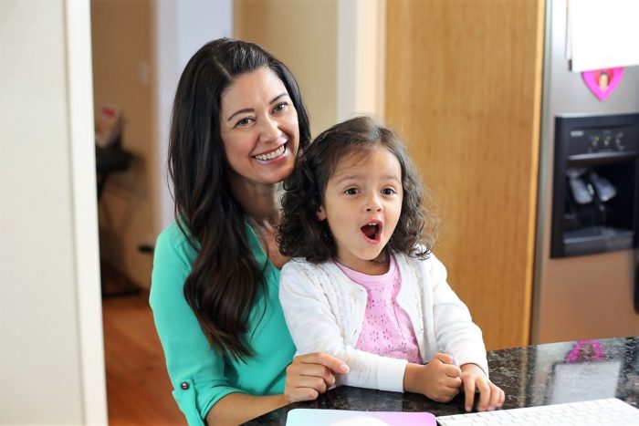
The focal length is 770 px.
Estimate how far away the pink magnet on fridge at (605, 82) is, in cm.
251.4
